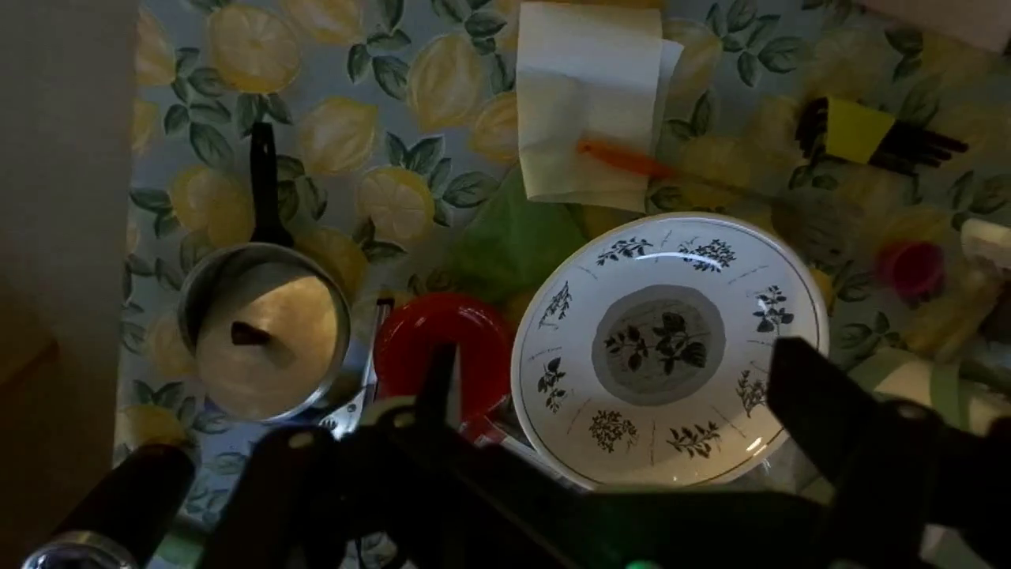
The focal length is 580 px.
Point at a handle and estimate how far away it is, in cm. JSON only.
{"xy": [268, 234], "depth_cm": 54.0}
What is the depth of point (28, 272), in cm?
136.1
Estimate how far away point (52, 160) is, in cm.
127.3
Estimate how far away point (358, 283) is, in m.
0.61
